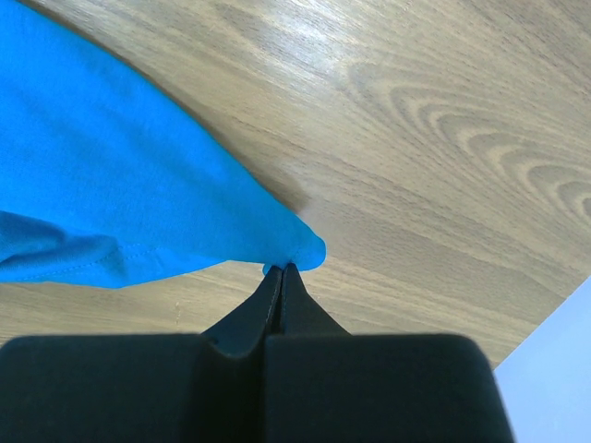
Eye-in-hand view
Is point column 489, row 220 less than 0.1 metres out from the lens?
nope

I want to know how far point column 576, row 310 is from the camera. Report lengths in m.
0.252 metres

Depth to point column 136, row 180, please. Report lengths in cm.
15.5 centimetres

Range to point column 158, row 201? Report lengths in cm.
16.0 centimetres

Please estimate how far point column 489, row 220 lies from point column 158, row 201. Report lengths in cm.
17.9 centimetres

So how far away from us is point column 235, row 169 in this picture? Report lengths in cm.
16.3 centimetres

